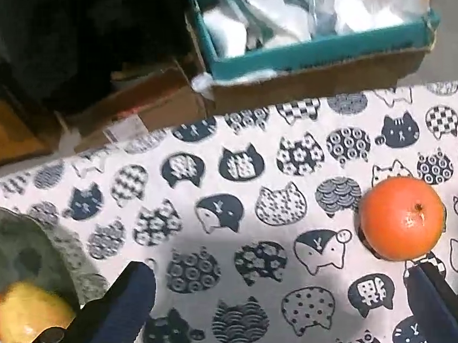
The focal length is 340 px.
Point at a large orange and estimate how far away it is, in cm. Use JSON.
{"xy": [400, 212], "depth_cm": 23.0}
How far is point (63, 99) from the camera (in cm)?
65.0
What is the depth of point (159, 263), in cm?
23.9
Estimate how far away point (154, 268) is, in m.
0.237
